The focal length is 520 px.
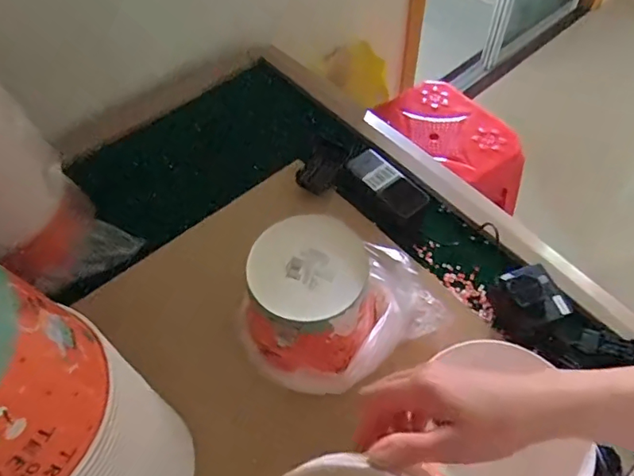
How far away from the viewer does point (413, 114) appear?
1.10 m

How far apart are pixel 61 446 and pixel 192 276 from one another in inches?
16.83

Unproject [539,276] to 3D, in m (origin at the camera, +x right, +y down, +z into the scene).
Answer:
(0.282, 0.049, 0.650)

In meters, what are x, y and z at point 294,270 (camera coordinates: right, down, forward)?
(-0.024, 0.035, 0.554)

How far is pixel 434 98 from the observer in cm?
114.2

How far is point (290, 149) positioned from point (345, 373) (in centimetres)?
38.6

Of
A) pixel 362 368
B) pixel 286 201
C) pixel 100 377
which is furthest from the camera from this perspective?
pixel 286 201

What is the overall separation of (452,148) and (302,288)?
65.1 cm

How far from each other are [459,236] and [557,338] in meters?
0.18

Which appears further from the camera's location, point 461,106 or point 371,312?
point 461,106

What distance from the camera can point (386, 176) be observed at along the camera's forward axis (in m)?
0.75

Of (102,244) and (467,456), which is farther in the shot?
(102,244)

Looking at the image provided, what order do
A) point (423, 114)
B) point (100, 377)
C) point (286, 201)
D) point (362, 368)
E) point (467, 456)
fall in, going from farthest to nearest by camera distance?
point (423, 114)
point (286, 201)
point (362, 368)
point (100, 377)
point (467, 456)

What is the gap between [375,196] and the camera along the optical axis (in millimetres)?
748

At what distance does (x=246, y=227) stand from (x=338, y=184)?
0.489 feet

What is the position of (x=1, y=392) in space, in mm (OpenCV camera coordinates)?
(-165, 81, 274)

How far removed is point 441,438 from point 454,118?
0.91 meters

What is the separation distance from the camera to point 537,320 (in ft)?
2.07

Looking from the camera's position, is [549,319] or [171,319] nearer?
[549,319]

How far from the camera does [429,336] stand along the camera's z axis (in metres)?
0.64

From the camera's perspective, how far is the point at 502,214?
29.19 inches

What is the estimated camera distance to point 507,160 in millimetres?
1023

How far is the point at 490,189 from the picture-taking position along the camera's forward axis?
1047 mm
